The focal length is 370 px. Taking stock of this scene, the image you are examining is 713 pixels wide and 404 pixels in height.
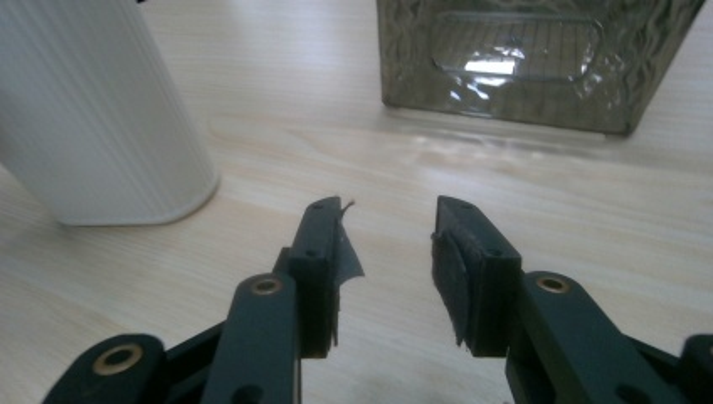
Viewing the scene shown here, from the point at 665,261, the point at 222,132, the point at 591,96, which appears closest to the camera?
the point at 665,261

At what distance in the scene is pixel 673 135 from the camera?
0.20 meters

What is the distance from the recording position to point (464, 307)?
0.257 ft

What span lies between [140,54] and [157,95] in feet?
0.07

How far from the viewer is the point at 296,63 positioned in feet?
1.13

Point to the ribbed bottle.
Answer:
[91,118]

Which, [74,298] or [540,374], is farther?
[74,298]

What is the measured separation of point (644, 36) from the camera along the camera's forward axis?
0.585 feet

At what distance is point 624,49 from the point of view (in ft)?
0.60

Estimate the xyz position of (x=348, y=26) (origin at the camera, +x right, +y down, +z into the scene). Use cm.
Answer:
(-0.8, -19.2, 39.9)

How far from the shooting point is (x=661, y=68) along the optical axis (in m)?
0.18

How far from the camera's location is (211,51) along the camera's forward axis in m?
0.39

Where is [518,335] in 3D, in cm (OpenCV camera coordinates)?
(3.2, 2.6, 7.2)

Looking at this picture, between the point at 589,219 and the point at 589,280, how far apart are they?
0.03 meters

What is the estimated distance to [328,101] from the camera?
28.3cm

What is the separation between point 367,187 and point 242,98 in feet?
0.53

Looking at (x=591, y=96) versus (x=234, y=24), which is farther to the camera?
(x=234, y=24)

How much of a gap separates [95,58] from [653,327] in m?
0.25
